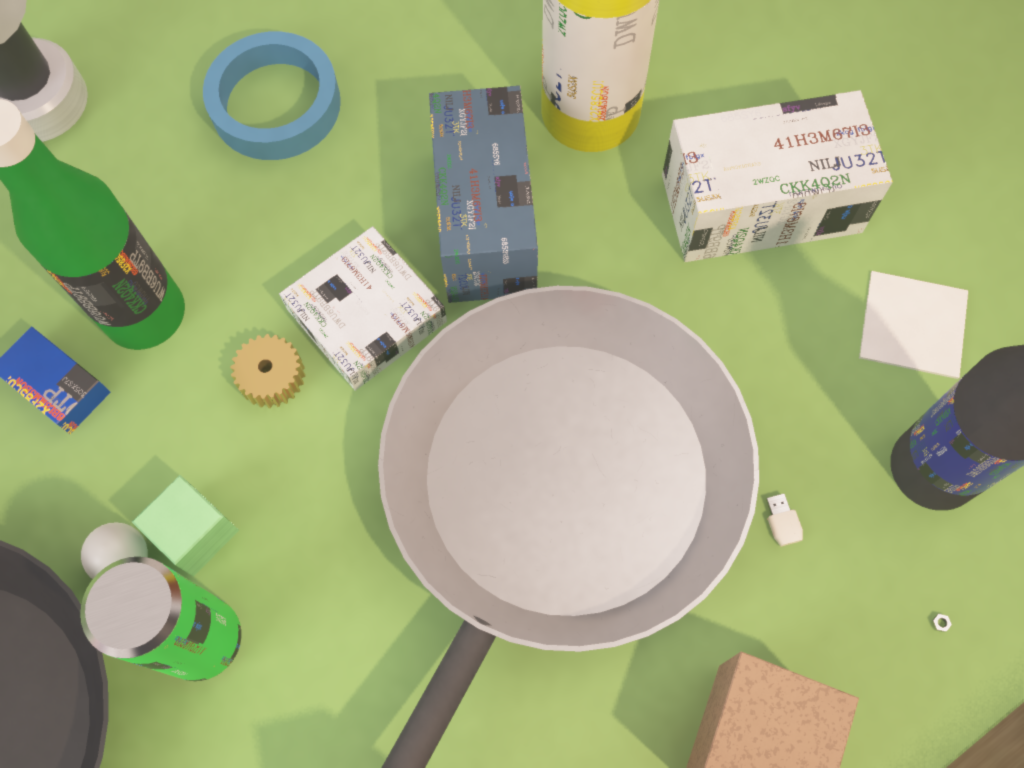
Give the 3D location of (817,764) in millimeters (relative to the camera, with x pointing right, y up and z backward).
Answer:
(165, -206, -581)

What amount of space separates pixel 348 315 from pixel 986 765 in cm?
109.7

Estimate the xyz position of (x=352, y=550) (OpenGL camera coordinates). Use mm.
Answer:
(-105, -109, -704)

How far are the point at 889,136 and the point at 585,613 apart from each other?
1.405ft

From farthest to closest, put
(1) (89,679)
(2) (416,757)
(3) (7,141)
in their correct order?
(1) (89,679) → (2) (416,757) → (3) (7,141)

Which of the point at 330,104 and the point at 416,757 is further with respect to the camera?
the point at 330,104

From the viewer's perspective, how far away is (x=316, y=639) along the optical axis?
2.245ft

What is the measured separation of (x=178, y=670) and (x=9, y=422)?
0.786 feet

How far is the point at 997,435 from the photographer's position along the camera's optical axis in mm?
580

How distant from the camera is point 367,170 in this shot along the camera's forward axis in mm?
806

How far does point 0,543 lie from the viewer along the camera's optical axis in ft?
2.18

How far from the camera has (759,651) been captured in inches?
26.67

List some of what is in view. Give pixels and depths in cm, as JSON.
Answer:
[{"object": "can", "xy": [159, 620], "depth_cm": 55.7}, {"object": "ball", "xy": [111, 546], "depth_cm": 66.8}]

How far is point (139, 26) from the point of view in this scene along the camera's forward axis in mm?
857

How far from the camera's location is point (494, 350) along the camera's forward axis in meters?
0.74

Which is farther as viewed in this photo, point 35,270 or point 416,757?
point 35,270

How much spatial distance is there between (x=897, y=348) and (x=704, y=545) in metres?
0.20

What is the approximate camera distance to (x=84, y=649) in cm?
66.2
